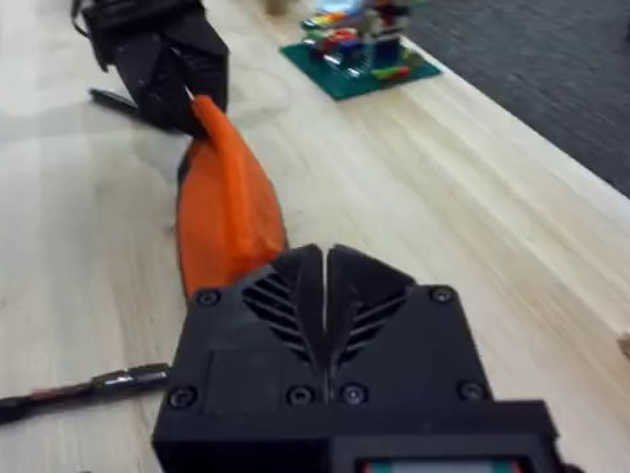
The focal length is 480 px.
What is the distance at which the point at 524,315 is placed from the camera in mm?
344

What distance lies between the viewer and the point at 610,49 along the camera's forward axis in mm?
2744

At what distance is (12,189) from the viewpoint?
452 mm

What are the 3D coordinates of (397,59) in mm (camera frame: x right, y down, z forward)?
(109, -235, 634)

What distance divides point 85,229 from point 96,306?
0.091m

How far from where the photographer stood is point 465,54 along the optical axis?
2.711 meters

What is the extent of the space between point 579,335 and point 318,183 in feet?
0.822

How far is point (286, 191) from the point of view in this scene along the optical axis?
1.475ft

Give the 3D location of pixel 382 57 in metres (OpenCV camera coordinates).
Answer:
(0.089, -0.238, 0.631)

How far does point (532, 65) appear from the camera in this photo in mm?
2607

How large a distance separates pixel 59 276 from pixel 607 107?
256.6 centimetres

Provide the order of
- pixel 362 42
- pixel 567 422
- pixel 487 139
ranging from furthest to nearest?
1. pixel 362 42
2. pixel 487 139
3. pixel 567 422

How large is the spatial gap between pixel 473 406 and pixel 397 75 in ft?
1.813

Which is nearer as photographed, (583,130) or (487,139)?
(487,139)

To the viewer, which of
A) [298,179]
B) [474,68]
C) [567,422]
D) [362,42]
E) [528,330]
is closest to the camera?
[567,422]

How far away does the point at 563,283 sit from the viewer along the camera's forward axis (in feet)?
1.199

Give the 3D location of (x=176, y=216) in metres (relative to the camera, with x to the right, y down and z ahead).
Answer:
(-0.110, -0.016, 0.384)

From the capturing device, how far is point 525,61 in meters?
2.635

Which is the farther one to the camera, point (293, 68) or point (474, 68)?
point (474, 68)

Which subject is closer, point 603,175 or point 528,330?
point 528,330

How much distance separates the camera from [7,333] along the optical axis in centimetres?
33.7

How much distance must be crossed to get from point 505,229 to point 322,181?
6.73 inches

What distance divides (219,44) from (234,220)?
0.209m
